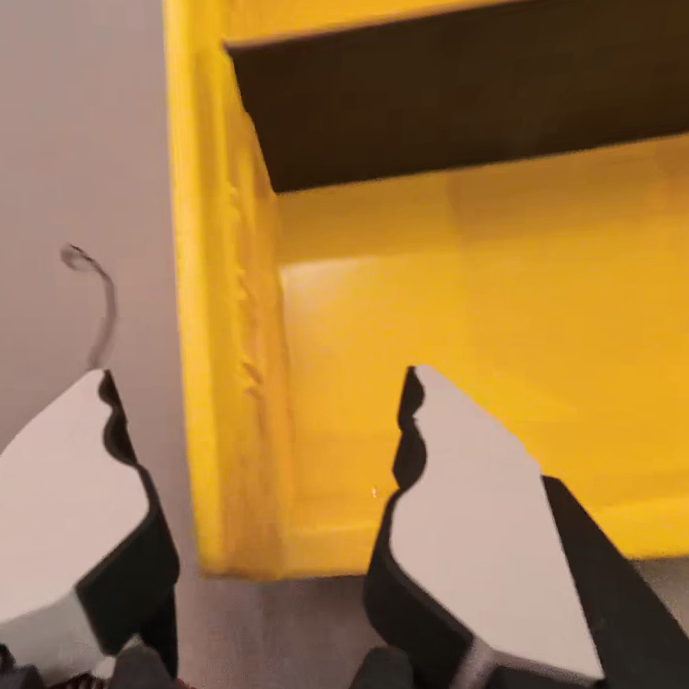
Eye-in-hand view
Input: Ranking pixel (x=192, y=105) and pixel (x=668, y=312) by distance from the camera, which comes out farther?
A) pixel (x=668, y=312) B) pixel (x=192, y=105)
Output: A) pixel (x=668, y=312)
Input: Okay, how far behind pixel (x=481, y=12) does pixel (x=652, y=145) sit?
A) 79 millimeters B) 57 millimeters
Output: A) 79 millimeters
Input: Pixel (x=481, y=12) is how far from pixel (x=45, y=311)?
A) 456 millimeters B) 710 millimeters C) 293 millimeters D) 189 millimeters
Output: D) 189 millimeters
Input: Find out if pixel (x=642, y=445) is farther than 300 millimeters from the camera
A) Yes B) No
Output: B) No
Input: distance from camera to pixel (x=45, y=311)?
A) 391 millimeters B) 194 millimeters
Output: B) 194 millimeters
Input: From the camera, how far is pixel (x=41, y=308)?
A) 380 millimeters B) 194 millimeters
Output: B) 194 millimeters
